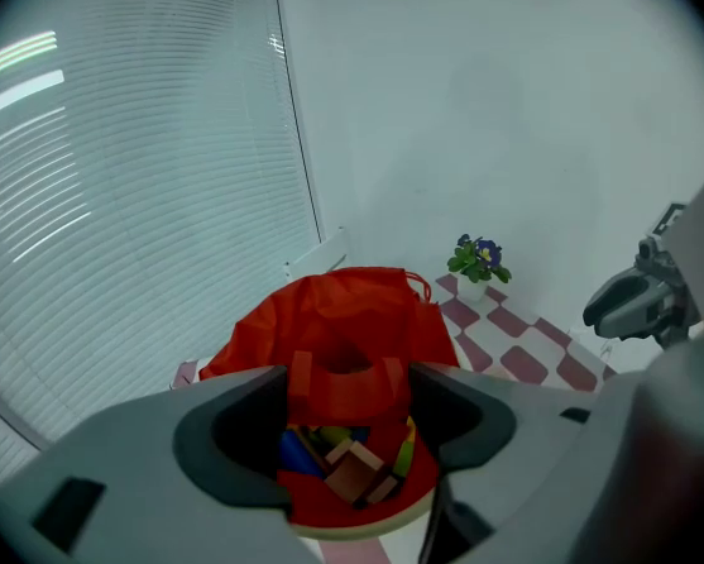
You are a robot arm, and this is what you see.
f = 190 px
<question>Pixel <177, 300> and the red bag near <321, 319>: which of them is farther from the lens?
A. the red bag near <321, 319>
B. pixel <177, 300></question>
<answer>B.</answer>
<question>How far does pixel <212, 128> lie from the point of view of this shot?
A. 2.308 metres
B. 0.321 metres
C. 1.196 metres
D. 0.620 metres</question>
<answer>B.</answer>
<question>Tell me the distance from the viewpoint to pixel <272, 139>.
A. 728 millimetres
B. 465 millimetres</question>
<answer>B.</answer>
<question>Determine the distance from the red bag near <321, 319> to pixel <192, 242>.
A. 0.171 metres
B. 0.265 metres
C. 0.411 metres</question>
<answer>C.</answer>
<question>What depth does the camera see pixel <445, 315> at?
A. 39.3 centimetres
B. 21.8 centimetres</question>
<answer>A.</answer>
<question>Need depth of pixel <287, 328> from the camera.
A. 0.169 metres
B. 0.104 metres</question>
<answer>A.</answer>
